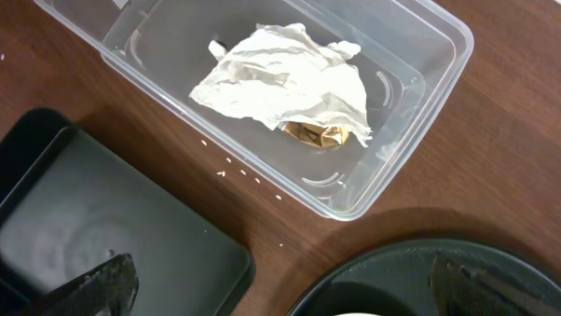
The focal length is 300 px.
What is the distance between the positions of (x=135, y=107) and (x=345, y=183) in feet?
0.803

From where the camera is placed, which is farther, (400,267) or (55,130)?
(55,130)

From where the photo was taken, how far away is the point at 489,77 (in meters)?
0.342

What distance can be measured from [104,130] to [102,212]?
89mm

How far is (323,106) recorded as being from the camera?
0.293 m

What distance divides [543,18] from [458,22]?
218mm

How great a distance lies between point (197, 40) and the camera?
349mm

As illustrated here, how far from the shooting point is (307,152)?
32.6 cm

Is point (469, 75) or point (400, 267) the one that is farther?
point (469, 75)

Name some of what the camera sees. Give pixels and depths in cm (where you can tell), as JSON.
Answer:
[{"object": "shallow black tray", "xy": [100, 227], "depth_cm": 31.9}, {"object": "clear tub", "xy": [425, 82]}, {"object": "tissue", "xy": [285, 82], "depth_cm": 29.3}]

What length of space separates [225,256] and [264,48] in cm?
21.4

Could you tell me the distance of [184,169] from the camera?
32.9cm

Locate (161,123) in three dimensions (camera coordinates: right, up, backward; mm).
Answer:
(-131, 38, -336)

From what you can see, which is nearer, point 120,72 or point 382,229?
point 382,229

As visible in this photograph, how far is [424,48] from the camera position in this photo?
11.22 inches

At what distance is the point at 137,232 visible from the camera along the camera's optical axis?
31.8 centimetres

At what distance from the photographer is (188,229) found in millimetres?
318

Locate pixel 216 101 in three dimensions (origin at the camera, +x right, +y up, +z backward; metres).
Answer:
(-0.061, 0.055, -0.295)
